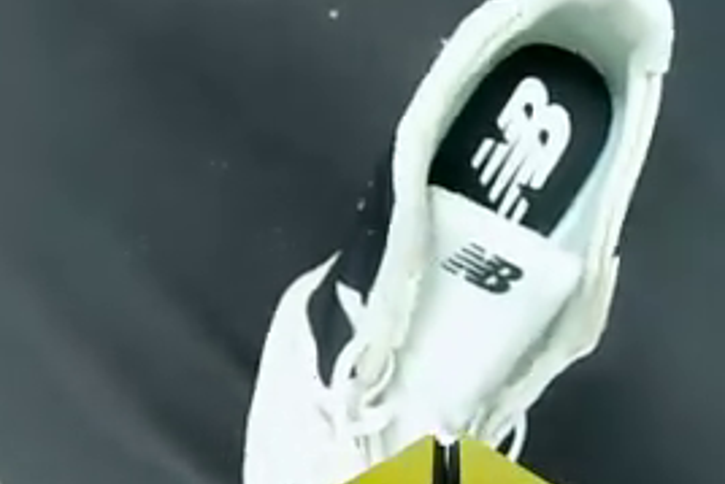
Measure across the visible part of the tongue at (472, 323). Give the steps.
Real span ~ 4.0 cm
Edges: (415, 313), (543, 337)
Span in the image = sqrt((543 - 415)**2 + (337 - 313)**2) = 130 px
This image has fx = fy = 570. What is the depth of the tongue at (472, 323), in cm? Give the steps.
Distance = focal length * real span / span in the image = 570 * 4.0 / 130 = 17.5 cm
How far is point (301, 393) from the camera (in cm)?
21.6
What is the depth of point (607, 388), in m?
0.281
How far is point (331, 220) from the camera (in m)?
0.266
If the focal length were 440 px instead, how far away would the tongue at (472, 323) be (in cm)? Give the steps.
Distance = focal length * real span / span in the image = 440 * 4.0 / 130 = 13.5 cm
